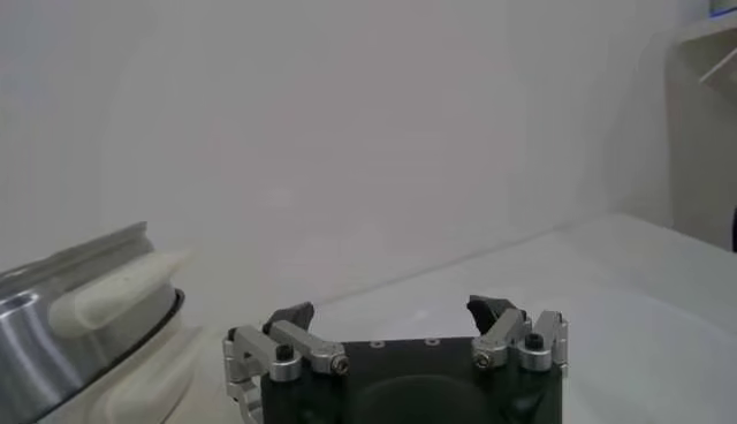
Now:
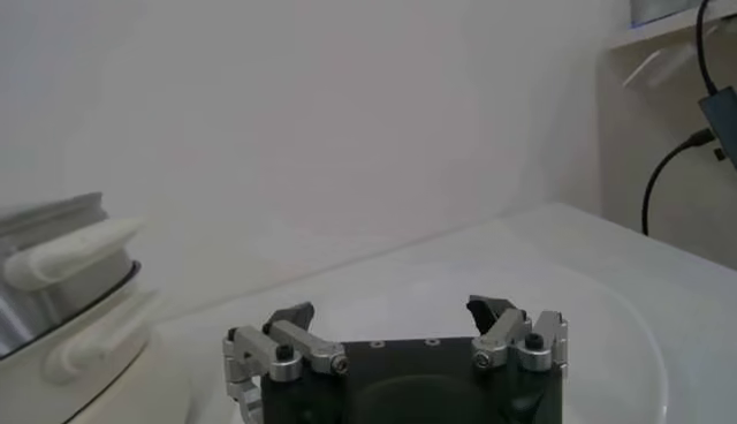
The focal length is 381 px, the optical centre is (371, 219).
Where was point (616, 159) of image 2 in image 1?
[690, 165]
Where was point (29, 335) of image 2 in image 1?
[78, 381]
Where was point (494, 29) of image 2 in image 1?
[548, 29]
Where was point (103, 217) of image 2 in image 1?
[148, 249]
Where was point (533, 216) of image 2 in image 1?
[595, 229]
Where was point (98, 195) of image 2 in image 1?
[142, 225]
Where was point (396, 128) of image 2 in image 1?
[443, 139]
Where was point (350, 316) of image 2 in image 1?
hidden
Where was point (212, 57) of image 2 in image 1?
[252, 74]
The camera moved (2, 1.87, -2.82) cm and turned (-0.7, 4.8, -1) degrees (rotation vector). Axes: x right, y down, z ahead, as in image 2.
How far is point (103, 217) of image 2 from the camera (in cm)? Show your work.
Match in image 1: (148, 249)
Lens distortion: small
With the camera's turn undone = (148, 249) rotated by (0.7, -4.8, 1) degrees = (103, 241)
Disparity in y = 241 - 217 = 24 px
Pixels from centre = 241 - 219 = 22 px
Depth = (focal length * move down - pixels from centre * move ahead) / disparity = (381 * 1.87 - 22 * (-2.82)) / 24 = (712.47 - (-62.04)) / 24 = 774.51 / 24 = 32.3 cm
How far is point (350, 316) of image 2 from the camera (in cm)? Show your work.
Match in image 1: hidden, so can't triangulate
Estimated depth: about 43.9 cm
